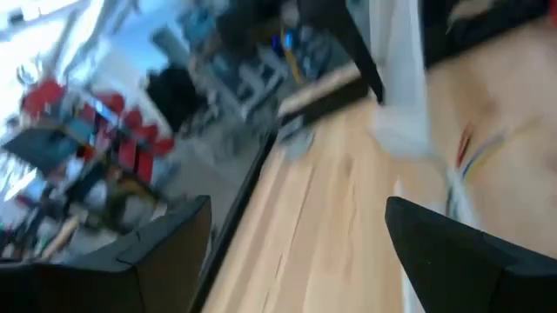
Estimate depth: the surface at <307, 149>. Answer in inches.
Around 20.5 inches
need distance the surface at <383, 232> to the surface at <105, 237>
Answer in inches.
Around 110.2 inches
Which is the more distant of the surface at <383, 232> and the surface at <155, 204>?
The surface at <155, 204>
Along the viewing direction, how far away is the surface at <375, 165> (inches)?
Around 14.7 inches
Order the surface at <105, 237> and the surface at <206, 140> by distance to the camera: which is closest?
The surface at <105, 237>
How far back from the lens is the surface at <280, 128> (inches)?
Around 24.6 inches
